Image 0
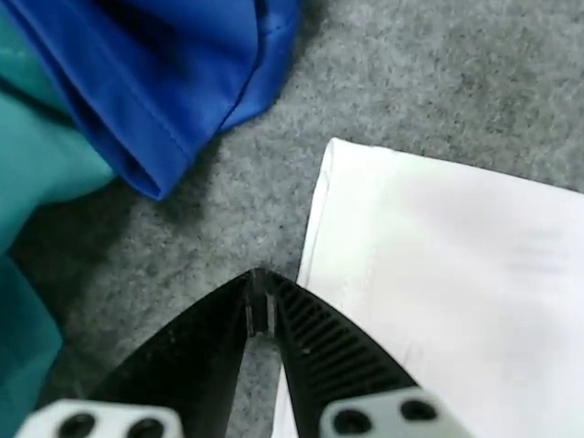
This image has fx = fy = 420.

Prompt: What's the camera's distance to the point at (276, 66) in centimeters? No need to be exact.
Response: 12

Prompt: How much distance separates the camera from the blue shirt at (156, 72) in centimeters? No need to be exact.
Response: 11

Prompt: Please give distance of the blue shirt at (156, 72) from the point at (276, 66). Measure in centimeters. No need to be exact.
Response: 3

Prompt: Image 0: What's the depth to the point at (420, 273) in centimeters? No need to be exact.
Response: 14

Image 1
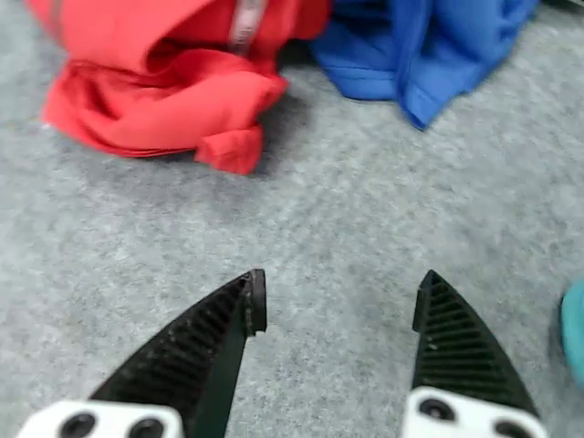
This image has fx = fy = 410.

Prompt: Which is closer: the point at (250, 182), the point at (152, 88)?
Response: point at (152, 88)

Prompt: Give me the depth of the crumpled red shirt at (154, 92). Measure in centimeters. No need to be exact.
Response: 19

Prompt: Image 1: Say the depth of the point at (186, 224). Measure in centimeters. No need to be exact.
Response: 23

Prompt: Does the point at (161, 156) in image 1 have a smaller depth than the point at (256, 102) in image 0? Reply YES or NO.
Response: NO

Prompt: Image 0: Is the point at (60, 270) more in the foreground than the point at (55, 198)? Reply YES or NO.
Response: NO

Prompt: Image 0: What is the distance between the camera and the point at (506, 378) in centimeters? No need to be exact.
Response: 14

